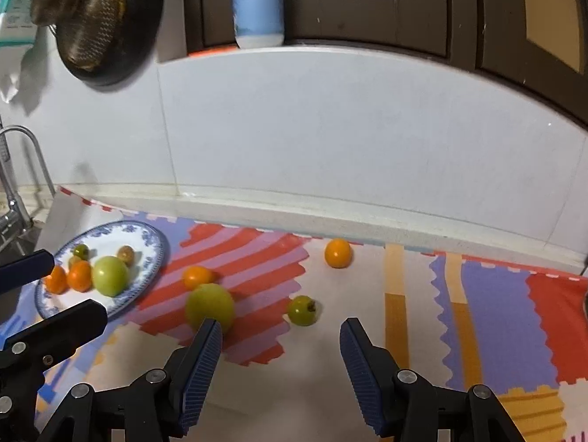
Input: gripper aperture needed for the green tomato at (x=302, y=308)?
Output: about 3 cm
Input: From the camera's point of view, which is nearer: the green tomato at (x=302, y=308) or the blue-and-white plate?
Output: the green tomato
